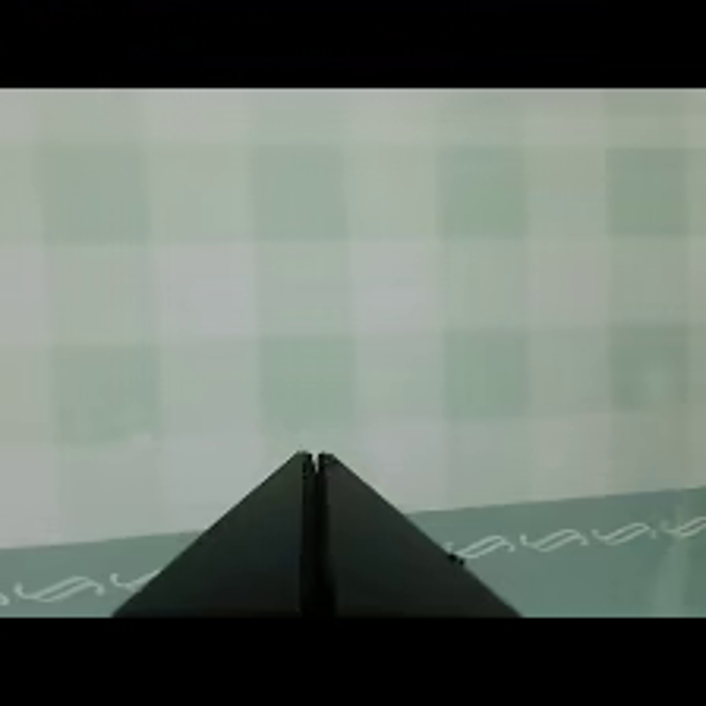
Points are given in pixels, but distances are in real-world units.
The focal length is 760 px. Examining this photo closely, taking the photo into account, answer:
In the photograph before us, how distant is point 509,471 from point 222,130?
0.614 feet

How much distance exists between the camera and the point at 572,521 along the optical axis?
0.340 meters

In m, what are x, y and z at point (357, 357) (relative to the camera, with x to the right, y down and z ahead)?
(0.012, -0.003, 0.314)

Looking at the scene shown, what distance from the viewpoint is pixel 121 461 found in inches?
11.68

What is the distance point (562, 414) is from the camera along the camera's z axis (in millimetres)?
335

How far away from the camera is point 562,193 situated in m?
0.329

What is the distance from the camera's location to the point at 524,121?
323mm

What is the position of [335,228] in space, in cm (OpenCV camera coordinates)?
(0.3, -5.6, 30.9)

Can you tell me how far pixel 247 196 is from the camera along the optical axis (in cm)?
30.1

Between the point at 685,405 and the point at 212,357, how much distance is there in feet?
0.710

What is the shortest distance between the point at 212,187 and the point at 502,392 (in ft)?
0.490

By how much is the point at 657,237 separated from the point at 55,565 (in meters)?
0.291

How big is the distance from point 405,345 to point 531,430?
0.228ft

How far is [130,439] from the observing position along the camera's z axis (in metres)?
0.297

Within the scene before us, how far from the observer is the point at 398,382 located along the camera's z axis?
0.319 m

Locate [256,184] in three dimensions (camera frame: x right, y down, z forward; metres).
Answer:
(-0.029, -0.072, 0.301)

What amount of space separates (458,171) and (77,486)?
0.201 meters

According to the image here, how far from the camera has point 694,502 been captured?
13.90 inches
